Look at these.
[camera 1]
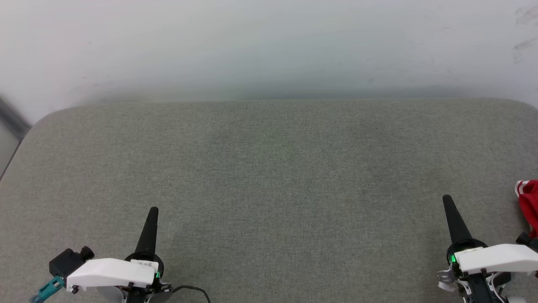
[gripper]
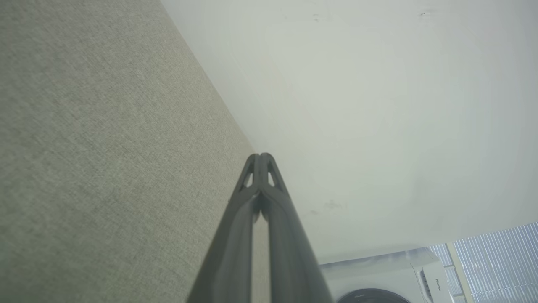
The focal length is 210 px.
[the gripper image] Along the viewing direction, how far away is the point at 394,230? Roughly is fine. 36 inches
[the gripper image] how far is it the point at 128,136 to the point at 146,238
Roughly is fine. 3 inches
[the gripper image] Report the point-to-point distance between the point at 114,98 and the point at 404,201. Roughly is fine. 40 inches
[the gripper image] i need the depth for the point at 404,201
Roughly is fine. 33 inches
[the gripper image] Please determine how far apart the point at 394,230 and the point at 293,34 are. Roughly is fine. 37 inches
